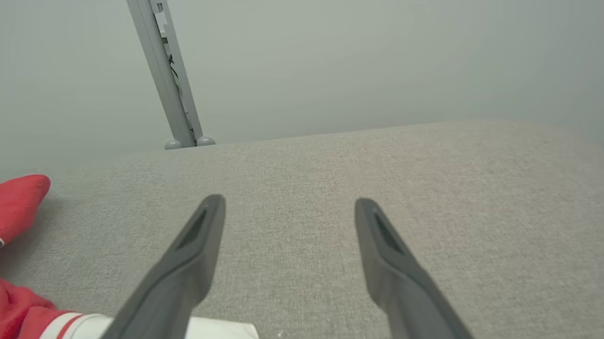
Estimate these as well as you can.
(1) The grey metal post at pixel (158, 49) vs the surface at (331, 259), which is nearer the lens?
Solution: surface at (331, 259)
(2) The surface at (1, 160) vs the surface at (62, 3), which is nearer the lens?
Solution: surface at (62, 3)
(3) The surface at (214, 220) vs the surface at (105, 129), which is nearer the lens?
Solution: surface at (214, 220)
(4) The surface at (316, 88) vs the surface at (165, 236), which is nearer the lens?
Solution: surface at (165, 236)
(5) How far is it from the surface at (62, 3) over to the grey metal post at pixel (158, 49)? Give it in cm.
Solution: 16.7
